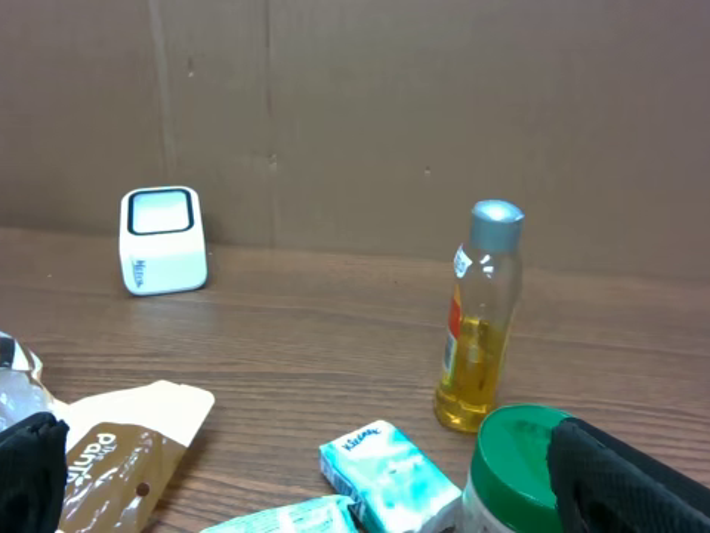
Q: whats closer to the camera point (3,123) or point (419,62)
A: Point (419,62), by the look of it.
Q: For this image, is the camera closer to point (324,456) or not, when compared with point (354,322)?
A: Yes.
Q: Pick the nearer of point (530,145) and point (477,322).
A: Point (477,322) is closer to the camera.
